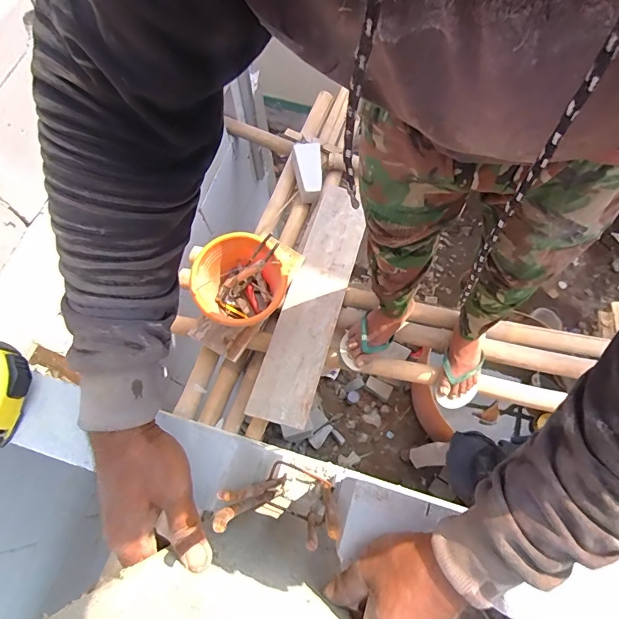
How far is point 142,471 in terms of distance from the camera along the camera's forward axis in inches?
12.71

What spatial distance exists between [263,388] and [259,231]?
0.576 meters

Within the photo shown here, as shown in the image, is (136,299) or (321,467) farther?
(321,467)

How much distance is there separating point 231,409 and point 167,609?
1005 mm

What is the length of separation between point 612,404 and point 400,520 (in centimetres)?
21.9

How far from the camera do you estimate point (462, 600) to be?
304mm

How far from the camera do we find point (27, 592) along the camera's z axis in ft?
3.769

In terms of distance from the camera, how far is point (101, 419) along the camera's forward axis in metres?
0.321

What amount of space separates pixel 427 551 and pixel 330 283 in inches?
40.29

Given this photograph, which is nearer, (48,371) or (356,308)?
(48,371)

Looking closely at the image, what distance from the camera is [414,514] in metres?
0.400

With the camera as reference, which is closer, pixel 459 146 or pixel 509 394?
pixel 459 146

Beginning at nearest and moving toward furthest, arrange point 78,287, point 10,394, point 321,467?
1. point 78,287
2. point 10,394
3. point 321,467

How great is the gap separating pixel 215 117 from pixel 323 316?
3.013 feet

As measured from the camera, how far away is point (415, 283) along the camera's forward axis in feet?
3.499

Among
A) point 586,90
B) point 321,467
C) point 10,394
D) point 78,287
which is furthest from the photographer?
point 321,467

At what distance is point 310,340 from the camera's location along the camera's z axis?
3.970ft

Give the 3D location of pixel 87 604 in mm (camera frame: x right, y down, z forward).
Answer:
(-119, 158, 220)

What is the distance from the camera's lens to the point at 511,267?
766 mm

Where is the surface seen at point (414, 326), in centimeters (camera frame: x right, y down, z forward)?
(32.3, 5.3, 126.4)

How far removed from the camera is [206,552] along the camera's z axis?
1.066ft

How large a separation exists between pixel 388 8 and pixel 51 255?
35.92 inches

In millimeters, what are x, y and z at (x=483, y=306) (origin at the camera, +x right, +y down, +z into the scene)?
(431, -8, 1017)
